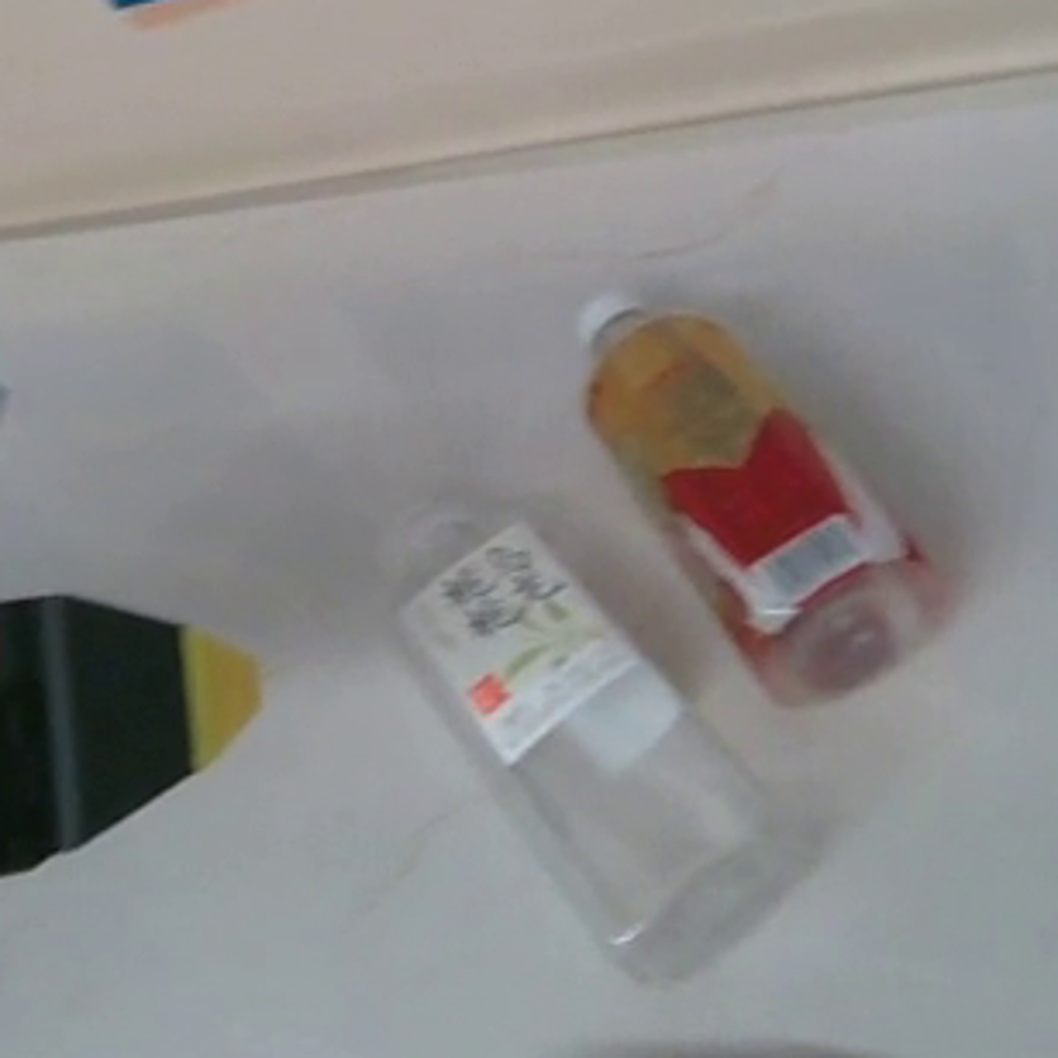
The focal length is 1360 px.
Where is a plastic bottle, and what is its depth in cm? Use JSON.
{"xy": [656, 832], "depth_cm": 41.3}
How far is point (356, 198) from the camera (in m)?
0.746
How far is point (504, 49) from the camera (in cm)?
67.6
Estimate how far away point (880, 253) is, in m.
0.566
